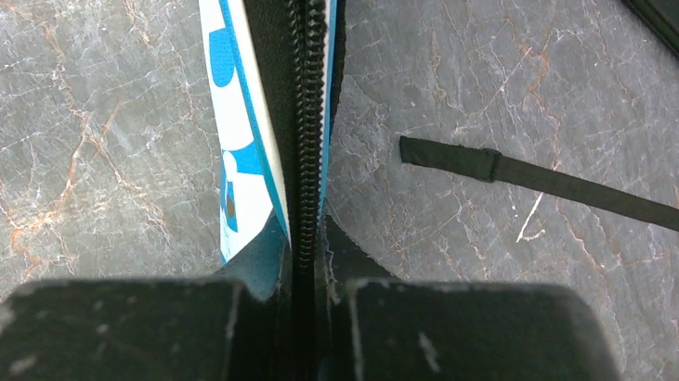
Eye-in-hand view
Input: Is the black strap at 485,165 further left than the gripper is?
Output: No
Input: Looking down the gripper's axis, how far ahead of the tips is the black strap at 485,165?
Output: 9.6 cm
